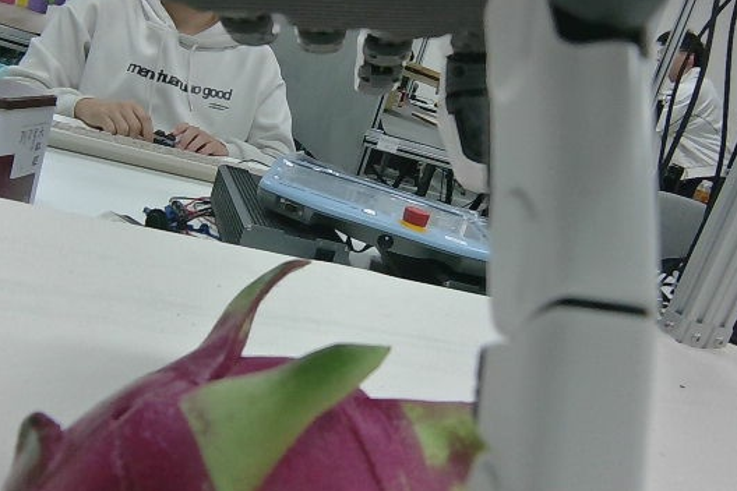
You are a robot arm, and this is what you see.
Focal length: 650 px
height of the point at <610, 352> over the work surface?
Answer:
6.6 inches.
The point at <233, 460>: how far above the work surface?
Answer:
4.0 inches.
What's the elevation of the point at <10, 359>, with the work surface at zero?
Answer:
0.0 inches.
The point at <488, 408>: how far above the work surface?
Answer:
6.1 inches.
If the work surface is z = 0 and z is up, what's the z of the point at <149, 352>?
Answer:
0.0 inches.
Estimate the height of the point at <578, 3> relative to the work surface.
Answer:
7.9 inches.
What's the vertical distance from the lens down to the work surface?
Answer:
7.5 inches.
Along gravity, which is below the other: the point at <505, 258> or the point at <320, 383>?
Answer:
The point at <320, 383>.
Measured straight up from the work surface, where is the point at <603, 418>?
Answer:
6.4 inches.
